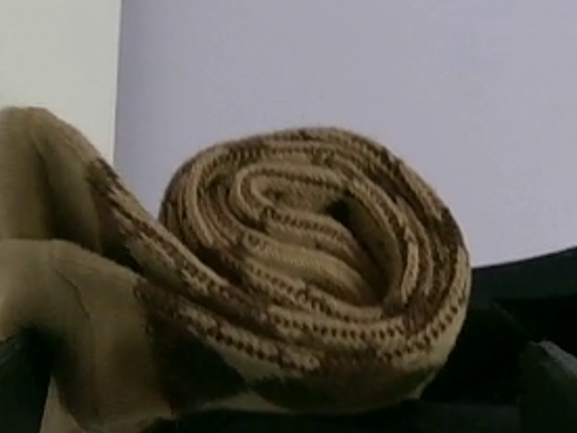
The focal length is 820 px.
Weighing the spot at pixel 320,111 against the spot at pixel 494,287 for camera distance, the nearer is the spot at pixel 494,287.
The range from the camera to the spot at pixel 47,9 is 59.8 cm.
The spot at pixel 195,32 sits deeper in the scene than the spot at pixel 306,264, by 67.0 cm.
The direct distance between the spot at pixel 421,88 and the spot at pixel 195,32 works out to 22.5 cm.
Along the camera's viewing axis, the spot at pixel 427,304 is 12.9 cm out.
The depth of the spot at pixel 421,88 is 75.6 cm.
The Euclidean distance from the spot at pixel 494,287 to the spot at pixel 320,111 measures 58.9 cm.
